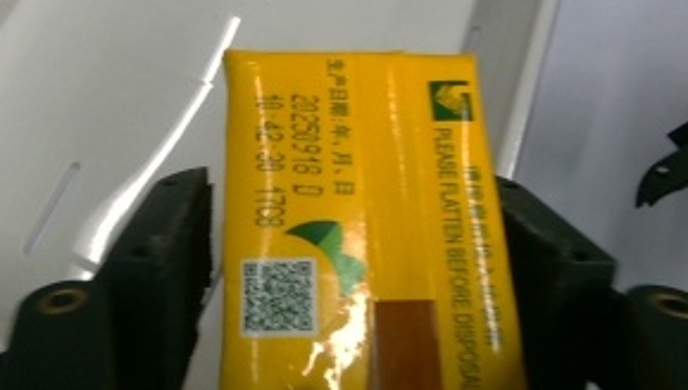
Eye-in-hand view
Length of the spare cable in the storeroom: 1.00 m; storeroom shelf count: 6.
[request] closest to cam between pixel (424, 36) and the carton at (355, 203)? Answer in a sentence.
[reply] That's the carton at (355, 203).
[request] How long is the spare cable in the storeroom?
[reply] The spare cable in the storeroom is 1.00 m long.
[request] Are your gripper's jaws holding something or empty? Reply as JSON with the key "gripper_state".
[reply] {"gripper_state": "holding something"}
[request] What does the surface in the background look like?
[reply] It is a smooth, pale grey or white surface with a shiny streak of reflected light on the left.
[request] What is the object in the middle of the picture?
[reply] It is a yellow carton with printed text and a QR code on it.
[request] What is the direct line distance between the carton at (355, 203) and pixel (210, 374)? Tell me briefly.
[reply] Around 11.4 cm, point to point.
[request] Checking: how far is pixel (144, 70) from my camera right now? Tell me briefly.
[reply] 19.2 cm or so.
